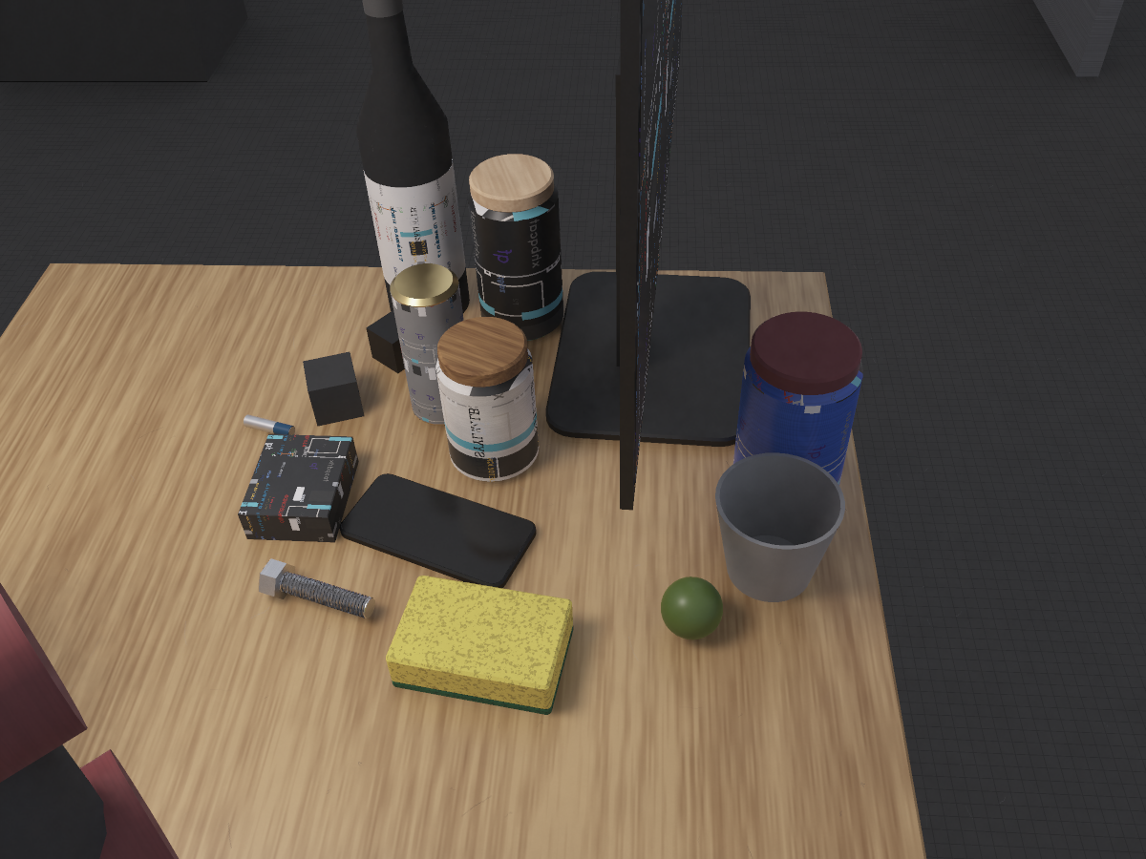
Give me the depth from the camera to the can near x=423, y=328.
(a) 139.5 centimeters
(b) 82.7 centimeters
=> b
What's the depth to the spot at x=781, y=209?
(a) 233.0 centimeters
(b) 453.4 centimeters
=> a
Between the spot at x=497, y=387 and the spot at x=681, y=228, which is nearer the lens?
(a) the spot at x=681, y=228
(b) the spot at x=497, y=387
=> b
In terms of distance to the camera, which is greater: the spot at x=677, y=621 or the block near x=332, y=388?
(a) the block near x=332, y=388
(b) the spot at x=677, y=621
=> a
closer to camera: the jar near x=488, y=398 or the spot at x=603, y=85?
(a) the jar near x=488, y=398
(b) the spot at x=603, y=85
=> a
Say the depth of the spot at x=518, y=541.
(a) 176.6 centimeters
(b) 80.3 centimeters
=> b
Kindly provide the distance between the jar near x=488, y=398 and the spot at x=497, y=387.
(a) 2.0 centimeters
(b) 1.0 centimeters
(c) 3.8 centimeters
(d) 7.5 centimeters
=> b
